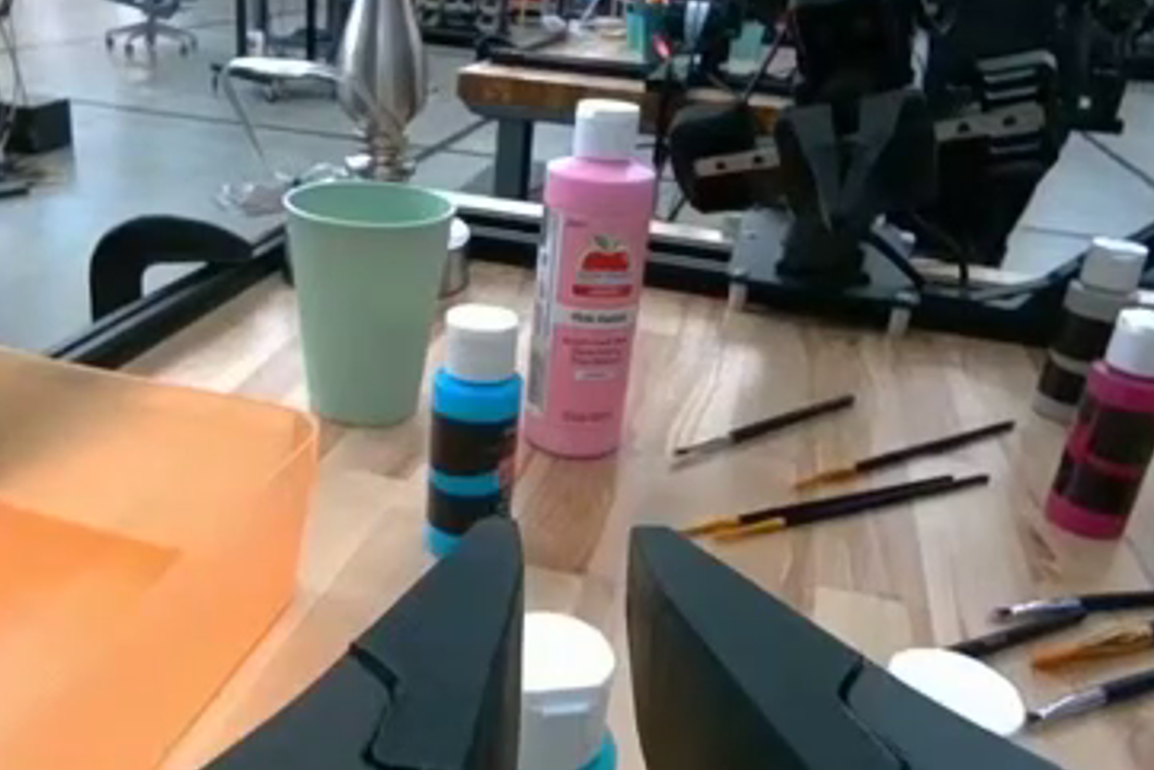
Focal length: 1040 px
If the taller pink bottle at (596, 180) is struck on the side facing toward the pale green cup, which way does it get knocked from the camera's view, right or left?
=> right
Looking at a see-through print of this image from the printed side, is the taller pink bottle at (596, 180) to the left or right of the pale green cup?
=> right
Would the pale green cup lead if the white cap at (570, 656) and the pale green cup got reeled in toward the camera together?
=> no
In a top-to-bottom list of what's in the photo, would the small blue paint bottle at (477, 388) be placed ahead of the pale green cup?
=> no
Dragging both straight at the camera, does the taller pink bottle at (596, 180) reach it before the white cap at (570, 656)?
=> no
